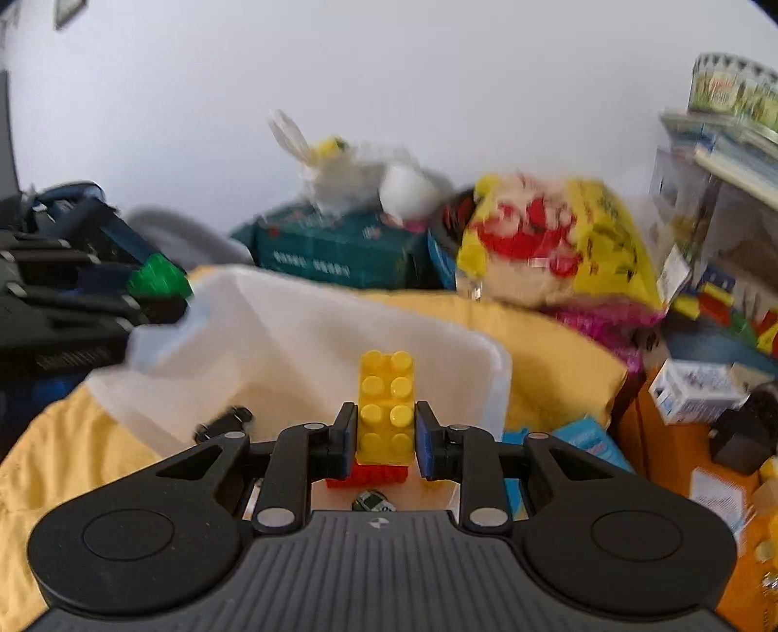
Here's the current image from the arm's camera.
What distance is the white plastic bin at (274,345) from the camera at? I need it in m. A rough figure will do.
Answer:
0.35 metres
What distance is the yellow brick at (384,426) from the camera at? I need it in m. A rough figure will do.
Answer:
0.13 metres
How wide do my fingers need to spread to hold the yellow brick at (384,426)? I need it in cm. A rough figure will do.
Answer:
2 centimetres
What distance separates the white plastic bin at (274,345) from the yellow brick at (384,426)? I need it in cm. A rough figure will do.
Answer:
24 centimetres
